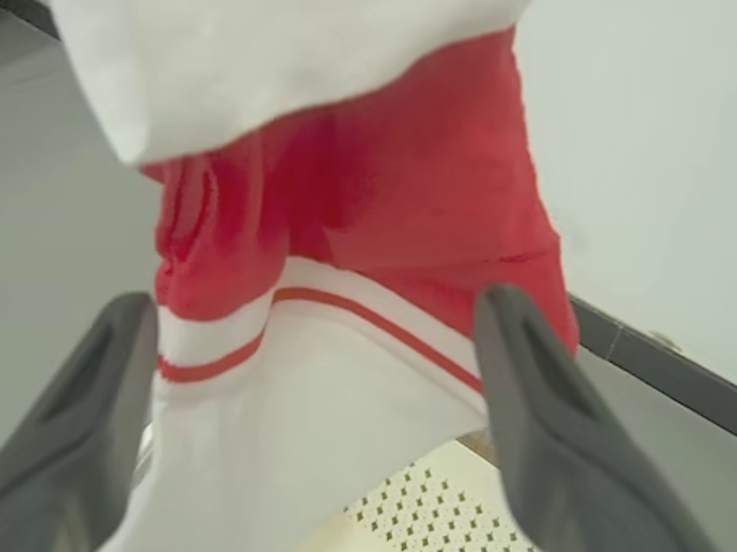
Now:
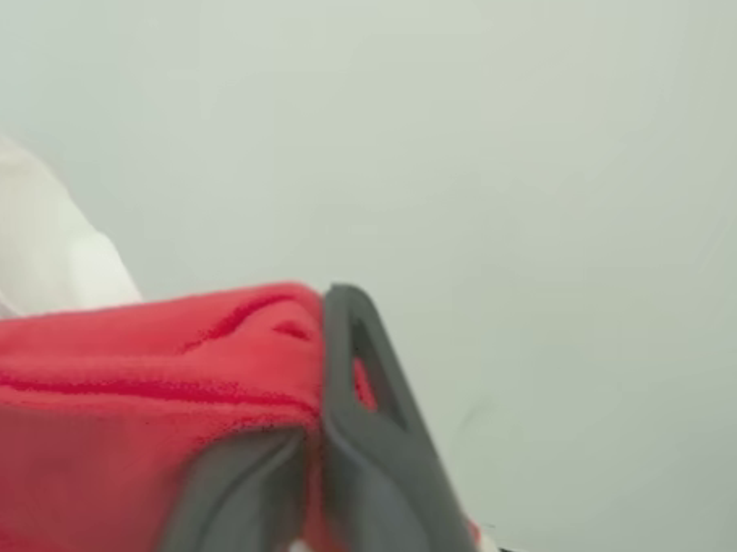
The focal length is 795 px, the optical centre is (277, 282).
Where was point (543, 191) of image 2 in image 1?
out of view
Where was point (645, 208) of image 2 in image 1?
out of view
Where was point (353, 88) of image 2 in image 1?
out of view
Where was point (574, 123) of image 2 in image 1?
out of view
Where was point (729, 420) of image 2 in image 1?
out of view
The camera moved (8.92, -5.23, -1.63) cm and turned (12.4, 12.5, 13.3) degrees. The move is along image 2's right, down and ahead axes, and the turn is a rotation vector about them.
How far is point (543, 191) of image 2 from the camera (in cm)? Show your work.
Same point in image 1: out of view, so can't triangulate
Depth by eye ≈ 51.4 cm
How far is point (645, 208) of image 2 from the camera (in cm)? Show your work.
Same point in image 1: out of view, so can't triangulate
Depth by eye ≈ 48.5 cm
